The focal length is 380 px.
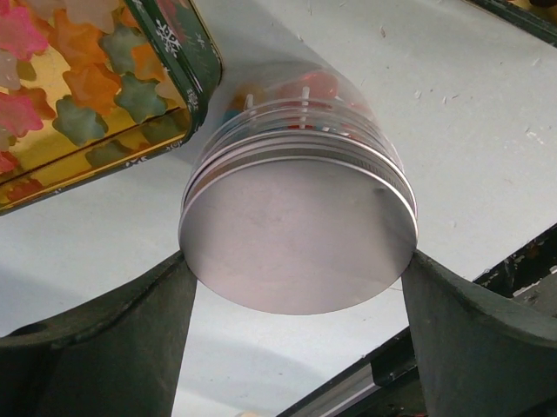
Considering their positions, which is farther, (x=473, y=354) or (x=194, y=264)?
(x=194, y=264)

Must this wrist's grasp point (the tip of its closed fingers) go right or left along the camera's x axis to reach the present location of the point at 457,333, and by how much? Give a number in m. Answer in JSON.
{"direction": "right", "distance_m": 0.034}

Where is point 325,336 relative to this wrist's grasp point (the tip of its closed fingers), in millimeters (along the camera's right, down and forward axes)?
(27, 81, 136)

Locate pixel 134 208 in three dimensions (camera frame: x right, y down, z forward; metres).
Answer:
(-0.080, 0.000, 0.216)

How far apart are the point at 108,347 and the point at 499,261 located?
0.774ft

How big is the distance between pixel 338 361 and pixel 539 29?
272mm

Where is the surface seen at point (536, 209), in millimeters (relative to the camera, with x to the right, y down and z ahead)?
(151, 1, 206)

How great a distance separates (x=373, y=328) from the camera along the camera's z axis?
0.913 ft

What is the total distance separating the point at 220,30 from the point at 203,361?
9.97 inches

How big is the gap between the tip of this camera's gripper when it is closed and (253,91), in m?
0.075

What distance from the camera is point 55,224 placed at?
22.5cm

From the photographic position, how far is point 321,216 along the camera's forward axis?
0.375ft

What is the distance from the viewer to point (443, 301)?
0.316 ft

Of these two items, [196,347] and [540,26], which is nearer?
[540,26]

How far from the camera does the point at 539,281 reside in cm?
23.9

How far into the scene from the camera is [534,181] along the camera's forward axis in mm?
195

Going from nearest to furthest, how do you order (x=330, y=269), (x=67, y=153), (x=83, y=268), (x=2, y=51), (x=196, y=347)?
(x=330, y=269) → (x=2, y=51) → (x=67, y=153) → (x=83, y=268) → (x=196, y=347)

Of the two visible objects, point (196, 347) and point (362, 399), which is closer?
point (196, 347)

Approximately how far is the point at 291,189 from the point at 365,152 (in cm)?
2.4

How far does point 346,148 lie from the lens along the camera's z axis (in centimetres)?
10.5

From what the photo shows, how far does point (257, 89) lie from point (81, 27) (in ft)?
0.235

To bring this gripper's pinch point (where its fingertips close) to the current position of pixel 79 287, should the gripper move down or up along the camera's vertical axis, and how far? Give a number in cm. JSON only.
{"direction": "down", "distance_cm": 3.4}

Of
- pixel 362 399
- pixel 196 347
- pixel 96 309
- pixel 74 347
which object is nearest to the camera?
pixel 74 347

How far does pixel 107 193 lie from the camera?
0.691 ft

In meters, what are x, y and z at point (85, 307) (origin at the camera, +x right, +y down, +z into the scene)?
(-0.044, 0.023, 0.090)

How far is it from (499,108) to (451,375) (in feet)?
0.447

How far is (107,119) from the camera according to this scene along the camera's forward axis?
0.576 ft
